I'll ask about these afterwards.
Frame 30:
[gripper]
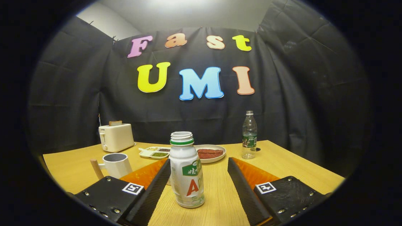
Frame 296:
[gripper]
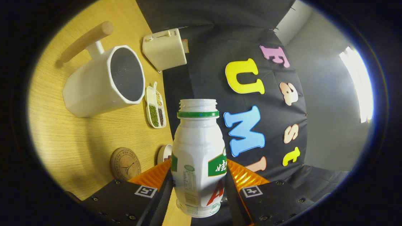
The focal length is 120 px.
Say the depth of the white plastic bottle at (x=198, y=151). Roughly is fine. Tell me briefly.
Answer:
10 cm, roughly.
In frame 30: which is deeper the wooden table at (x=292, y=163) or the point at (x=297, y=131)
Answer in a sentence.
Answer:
My answer is the point at (x=297, y=131).
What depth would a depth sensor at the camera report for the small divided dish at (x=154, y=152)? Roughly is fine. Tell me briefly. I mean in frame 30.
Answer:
Estimated at 48 cm.
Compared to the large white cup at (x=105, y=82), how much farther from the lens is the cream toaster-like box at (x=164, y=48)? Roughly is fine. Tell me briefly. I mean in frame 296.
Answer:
By about 26 cm.
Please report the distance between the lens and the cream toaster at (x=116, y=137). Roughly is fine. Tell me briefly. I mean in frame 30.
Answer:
Maybe 48 cm.
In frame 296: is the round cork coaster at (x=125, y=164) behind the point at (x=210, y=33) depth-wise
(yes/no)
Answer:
No
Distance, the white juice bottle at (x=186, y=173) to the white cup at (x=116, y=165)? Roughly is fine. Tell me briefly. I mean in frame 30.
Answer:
About 19 cm.
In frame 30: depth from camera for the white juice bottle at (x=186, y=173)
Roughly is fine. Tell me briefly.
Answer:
Approximately 15 cm.
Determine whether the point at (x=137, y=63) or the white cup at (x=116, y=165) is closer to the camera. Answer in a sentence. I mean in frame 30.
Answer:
The white cup at (x=116, y=165) is closer to the camera.
